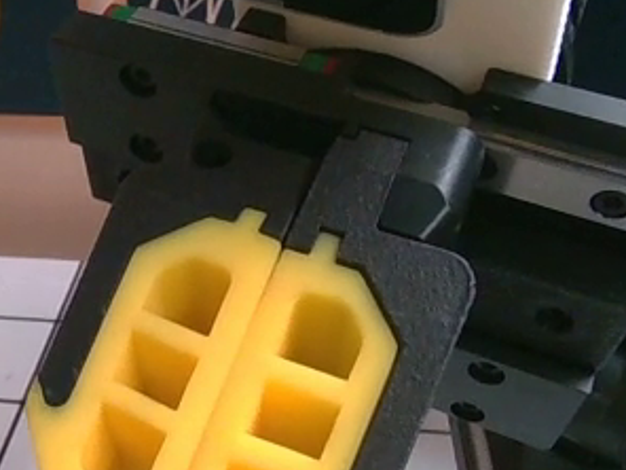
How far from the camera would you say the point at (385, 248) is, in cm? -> 11.7 centimetres
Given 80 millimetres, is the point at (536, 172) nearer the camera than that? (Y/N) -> N
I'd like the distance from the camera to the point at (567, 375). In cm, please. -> 15.3 centimetres
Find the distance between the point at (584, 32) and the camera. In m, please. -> 0.684 metres
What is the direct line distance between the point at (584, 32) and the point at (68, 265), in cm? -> 45.7 centimetres
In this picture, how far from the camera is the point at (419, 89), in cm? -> 13.9 centimetres
